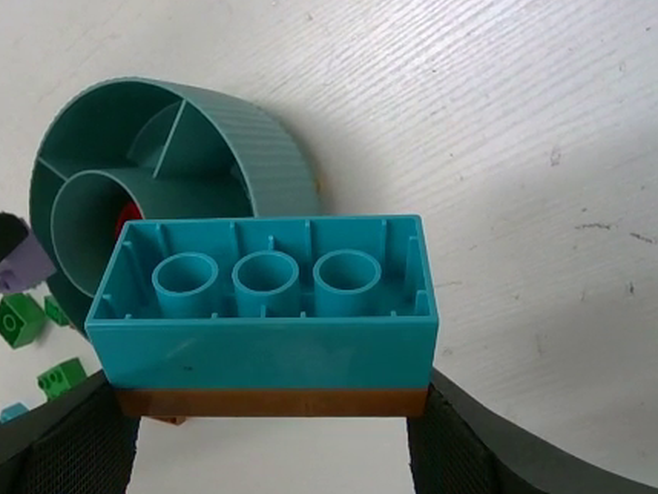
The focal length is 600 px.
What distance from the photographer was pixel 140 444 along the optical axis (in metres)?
0.453

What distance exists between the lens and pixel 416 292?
4.62 inches

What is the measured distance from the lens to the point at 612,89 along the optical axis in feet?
0.974

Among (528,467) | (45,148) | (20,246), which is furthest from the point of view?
(45,148)

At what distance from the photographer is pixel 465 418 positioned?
0.333ft

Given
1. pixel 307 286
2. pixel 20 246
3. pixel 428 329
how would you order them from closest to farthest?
pixel 428 329, pixel 307 286, pixel 20 246

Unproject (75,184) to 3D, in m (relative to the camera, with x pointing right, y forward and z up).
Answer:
(-0.122, 0.287, 0.030)

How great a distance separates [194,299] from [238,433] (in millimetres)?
327

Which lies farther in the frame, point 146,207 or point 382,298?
point 146,207

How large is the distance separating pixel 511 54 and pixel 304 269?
9.05 inches

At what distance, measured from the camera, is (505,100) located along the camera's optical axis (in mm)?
316

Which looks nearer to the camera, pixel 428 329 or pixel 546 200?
pixel 428 329

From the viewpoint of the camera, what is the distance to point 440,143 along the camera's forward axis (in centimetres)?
33.2

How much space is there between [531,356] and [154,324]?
0.874 ft

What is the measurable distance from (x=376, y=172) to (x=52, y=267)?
18.4 cm

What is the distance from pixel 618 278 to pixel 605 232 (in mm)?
24

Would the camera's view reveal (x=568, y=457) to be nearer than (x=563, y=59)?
Yes

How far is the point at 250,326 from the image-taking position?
10.5 cm

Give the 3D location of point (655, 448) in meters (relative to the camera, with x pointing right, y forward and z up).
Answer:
(0.169, 0.309, -0.105)

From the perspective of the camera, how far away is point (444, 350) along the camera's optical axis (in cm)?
34.6

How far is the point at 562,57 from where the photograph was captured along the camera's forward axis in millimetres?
304

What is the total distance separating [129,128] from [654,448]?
1.123 ft

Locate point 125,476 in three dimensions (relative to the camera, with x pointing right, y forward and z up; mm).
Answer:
(-45, 125, -50)
